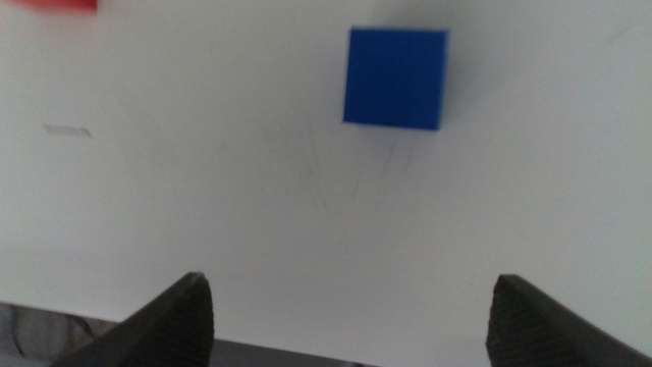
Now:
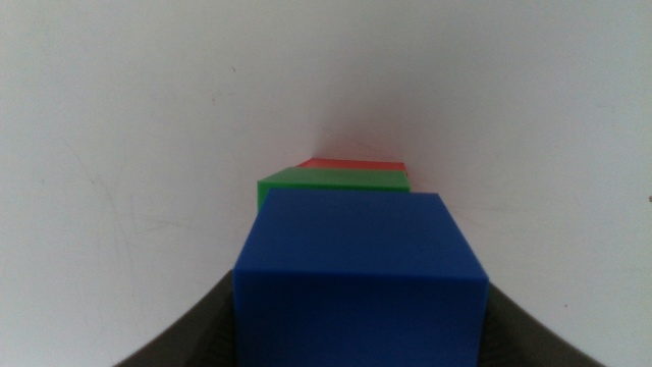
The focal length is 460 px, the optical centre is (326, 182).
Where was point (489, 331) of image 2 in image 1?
on the gripper
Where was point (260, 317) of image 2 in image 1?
moved
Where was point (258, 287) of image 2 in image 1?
moved
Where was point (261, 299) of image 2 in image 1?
moved
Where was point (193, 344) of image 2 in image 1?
on the gripper
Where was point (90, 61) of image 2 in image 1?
out of view
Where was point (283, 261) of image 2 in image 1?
on the gripper
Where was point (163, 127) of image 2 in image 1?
out of view
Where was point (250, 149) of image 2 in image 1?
out of view
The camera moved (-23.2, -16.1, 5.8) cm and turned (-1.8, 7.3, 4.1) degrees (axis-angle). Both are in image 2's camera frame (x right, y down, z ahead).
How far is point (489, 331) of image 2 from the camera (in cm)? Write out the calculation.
Same point in image 1: it moves with the camera, so can't triangulate
Depth ≈ 9.3 cm
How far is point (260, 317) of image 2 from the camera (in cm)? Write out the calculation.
Same point in image 1: it moved, so can't triangulate
Depth ≈ 9.7 cm
